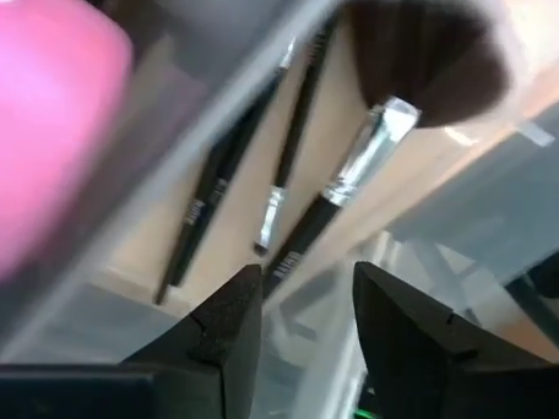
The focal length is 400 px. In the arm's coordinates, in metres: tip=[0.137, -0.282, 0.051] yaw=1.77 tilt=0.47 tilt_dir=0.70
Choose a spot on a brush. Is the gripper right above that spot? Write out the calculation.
Brush: pixel (319, 50)
Where the gripper would land: (264, 160)
Error right in the picture ≈ 0.018 m
Error up in the picture ≈ 0.039 m
Picture right, in the arm's axes = (cos(yaw), sin(yaw)) = (cos(1.77), sin(1.77)) = (-0.198, 0.980)
Picture up, in the arm's axes = (-sin(yaw), cos(yaw)) = (-0.980, -0.198)
Move = error right × picture right + error up × picture up = 0.018 × (-0.198, 0.980) + 0.039 × (-0.980, -0.198) = (-0.042, 0.010) m
Target = tip + move = (0.137, -0.282) + (-0.042, 0.010) = (0.095, -0.272) m
Distance to move = √((-0.042)² + 0.010²) = 0.043 m
Lined up (within 0.02 m)? 0.043 ≥ 0.02, so no
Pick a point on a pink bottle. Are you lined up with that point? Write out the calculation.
Pink bottle: pixel (3, 58)
Where the gripper would land: (264, 160)
Error right in the picture ≈ -0.045 m
Error up in the picture ≈ 0.070 m
Picture right, in the arm's axes = (cos(yaw), sin(yaw)) = (cos(1.77), sin(1.77)) = (-0.198, 0.980)
Picture up, in the arm's axes = (-sin(yaw), cos(yaw)) = (-0.980, -0.198)
Move = error right × picture right + error up × picture up = -0.045 × (-0.198, 0.980) + 0.070 × (-0.980, -0.198) = (-0.060, -0.058) m
Target = tip + move = (0.137, -0.282) + (-0.060, -0.058) = (0.077, -0.340) m
Distance to move = √((-0.060)² + (-0.058)²) = 0.083 m
Lined up (within 0.02 m)? 0.083 ≥ 0.02, so no
